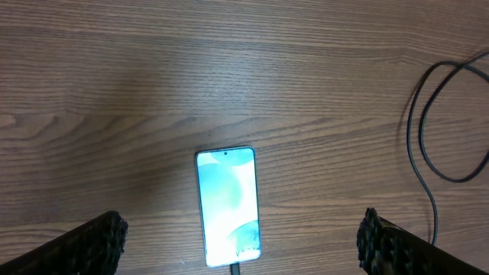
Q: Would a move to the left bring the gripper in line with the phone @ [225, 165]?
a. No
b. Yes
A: b
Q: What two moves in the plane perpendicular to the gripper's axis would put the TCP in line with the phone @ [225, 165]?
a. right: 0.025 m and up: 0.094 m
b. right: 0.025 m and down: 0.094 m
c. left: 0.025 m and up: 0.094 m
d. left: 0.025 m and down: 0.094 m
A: d
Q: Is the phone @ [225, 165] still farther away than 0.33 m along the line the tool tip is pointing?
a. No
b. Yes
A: a
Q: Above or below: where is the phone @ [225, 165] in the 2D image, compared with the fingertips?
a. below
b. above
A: b
